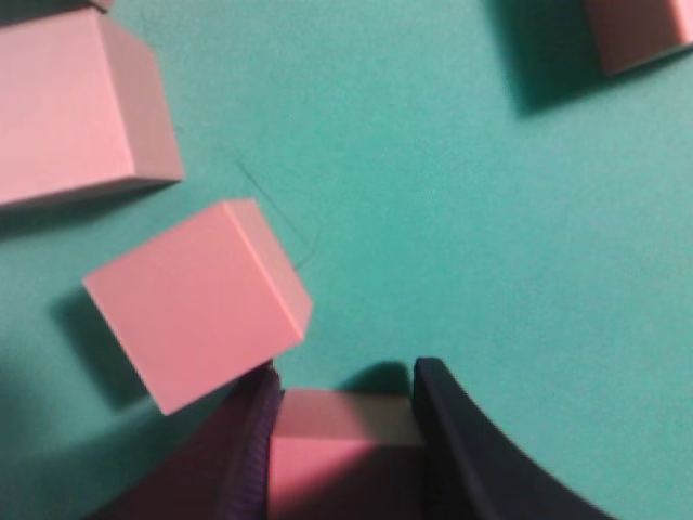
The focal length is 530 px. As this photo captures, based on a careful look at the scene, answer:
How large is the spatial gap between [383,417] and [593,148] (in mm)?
77

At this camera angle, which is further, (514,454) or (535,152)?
(535,152)

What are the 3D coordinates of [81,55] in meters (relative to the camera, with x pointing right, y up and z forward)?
(-0.045, 0.031, 0.090)

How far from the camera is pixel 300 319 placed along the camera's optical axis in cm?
10.4

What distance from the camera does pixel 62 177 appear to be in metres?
0.092

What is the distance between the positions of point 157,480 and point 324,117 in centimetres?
8.1

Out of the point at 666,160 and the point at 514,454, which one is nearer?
the point at 514,454

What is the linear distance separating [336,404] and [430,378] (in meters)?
0.026

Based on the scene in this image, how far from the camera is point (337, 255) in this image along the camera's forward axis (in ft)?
0.410

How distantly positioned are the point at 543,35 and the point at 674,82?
0.032 m

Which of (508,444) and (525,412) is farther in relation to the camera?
(525,412)

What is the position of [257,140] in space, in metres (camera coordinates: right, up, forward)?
(-0.021, 0.023, 0.123)

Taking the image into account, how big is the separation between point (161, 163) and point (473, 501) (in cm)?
8.4

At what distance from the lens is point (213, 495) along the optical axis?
0.226 ft

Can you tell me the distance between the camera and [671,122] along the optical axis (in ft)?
0.401

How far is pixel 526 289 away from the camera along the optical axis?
0.413 ft

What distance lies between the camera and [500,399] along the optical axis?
128mm

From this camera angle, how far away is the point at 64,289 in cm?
12.4

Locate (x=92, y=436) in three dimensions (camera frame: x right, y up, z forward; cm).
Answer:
(-6.1, -4.6, 12.7)

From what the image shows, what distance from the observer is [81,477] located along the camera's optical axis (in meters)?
0.128

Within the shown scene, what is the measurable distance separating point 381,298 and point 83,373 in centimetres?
7.2
